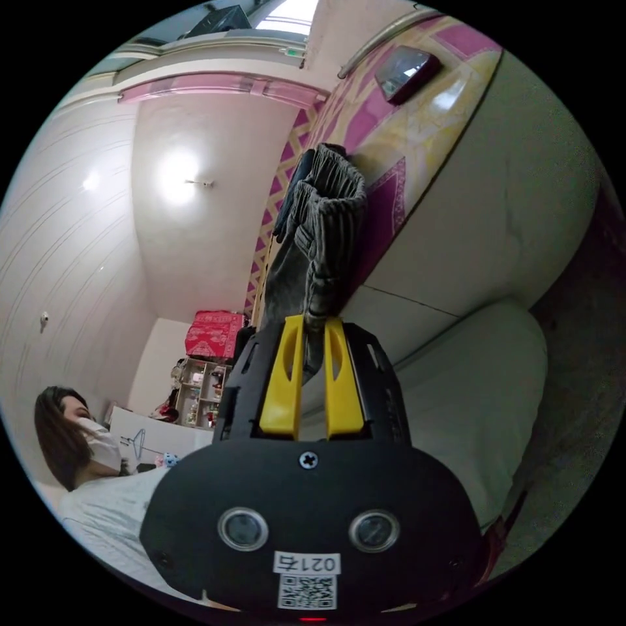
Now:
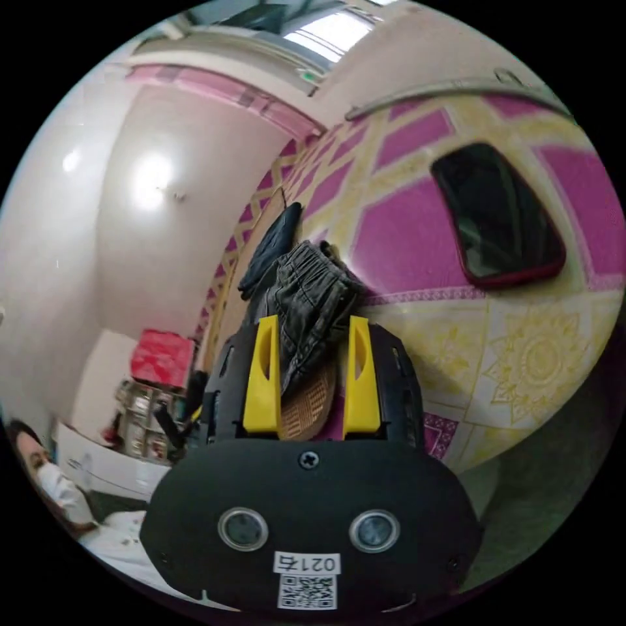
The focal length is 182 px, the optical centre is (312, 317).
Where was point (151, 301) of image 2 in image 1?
[200, 284]
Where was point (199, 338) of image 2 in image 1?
[249, 312]
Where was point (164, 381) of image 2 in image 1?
[218, 354]
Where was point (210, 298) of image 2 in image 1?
[255, 271]
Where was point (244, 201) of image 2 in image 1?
[270, 175]
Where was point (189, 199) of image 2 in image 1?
[218, 184]
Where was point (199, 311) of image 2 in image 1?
[246, 286]
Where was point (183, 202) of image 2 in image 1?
[213, 188]
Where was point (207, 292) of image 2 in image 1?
[251, 266]
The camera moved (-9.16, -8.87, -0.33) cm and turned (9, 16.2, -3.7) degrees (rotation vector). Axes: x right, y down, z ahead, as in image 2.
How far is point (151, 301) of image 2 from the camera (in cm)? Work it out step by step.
Same point in image 1: (200, 284)
Lens distortion: too large to triangulate
Depth by eye: about 230.1 cm
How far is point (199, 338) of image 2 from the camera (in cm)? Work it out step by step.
Same point in image 1: (249, 312)
Lens distortion: too large to triangulate
Depth by eye: about 304.3 cm
